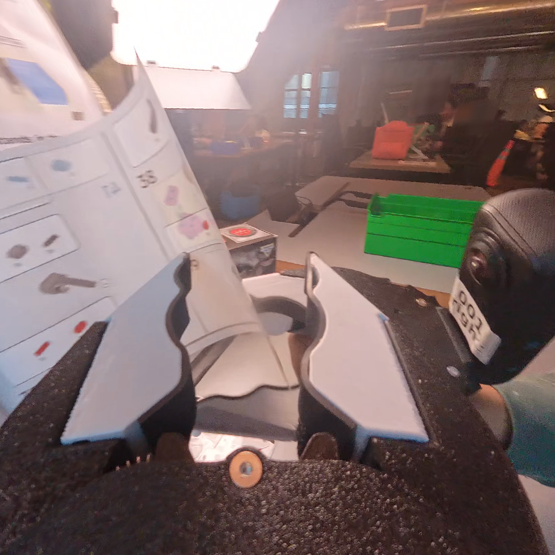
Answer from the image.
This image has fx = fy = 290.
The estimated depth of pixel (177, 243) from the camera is 6.0 inches.
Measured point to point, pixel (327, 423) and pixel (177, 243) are 4.7 inches apart.
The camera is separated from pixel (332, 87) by 188.6 inches.
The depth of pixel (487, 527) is 2.0 inches.
